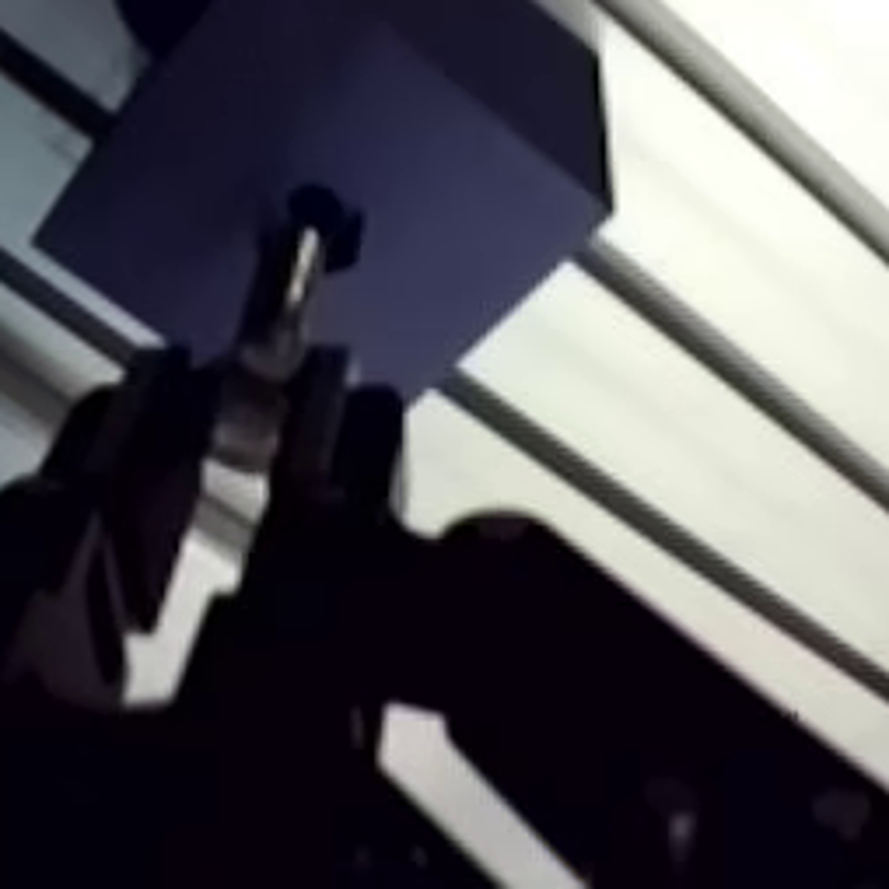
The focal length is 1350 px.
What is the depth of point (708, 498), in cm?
34.8
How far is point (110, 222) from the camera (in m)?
0.229
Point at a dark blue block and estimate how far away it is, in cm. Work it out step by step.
Location: (372, 78)
Endpoints: (179, 41), (529, 292)
Size in the image = sqrt((529 - 179)**2 + (292 - 41)**2) = 431 px
True size ~ 7.4 cm
Depth = focal length * true size / size in the image = 1350 * 7.4 / 431 = 23.2 cm
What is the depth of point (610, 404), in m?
0.333
